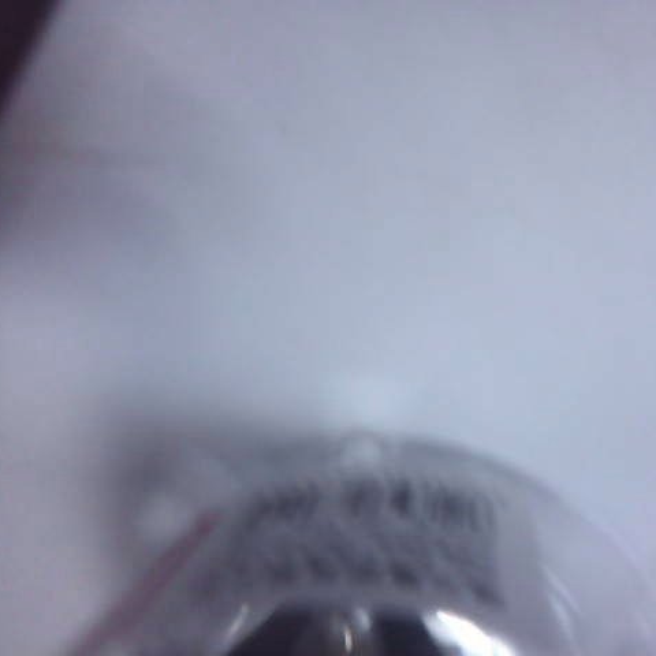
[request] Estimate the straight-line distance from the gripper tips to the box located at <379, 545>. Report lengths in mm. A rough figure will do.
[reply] 6mm
